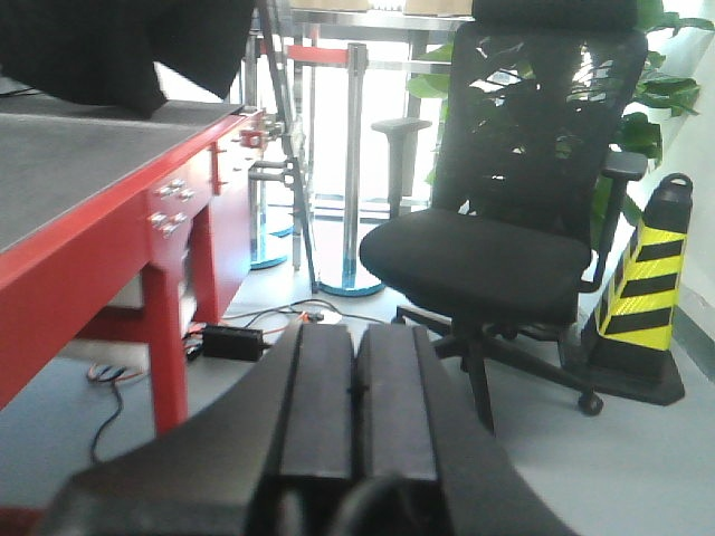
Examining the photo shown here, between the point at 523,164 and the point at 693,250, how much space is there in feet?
2.314

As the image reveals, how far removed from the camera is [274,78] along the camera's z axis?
3.780 feet

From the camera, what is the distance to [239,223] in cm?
111.0

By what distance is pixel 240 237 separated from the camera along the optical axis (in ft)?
3.658

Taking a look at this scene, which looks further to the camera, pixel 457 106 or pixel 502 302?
pixel 457 106

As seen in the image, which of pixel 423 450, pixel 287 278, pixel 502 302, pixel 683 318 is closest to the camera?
pixel 423 450

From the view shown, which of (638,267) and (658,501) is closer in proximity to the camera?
(658,501)

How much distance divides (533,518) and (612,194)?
4.225 ft

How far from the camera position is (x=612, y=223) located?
124.9 cm

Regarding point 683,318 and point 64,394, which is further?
point 683,318

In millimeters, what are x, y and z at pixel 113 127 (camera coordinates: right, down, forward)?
(-377, -185, 901)

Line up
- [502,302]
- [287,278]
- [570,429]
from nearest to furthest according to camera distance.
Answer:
1. [502,302]
2. [570,429]
3. [287,278]

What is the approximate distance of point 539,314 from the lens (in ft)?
3.501

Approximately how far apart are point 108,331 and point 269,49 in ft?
2.121

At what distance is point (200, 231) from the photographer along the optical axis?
0.928 m

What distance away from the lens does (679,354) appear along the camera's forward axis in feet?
5.642

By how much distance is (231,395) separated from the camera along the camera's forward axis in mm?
88

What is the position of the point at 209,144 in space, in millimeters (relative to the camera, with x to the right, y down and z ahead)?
(-212, -152, 860)

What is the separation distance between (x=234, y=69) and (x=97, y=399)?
923 millimetres

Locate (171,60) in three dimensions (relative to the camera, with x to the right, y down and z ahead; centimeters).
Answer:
(-31.3, -32.6, 99.7)

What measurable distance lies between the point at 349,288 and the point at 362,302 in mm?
69

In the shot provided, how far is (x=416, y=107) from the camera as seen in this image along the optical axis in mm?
2339

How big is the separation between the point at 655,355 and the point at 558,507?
22.66 inches
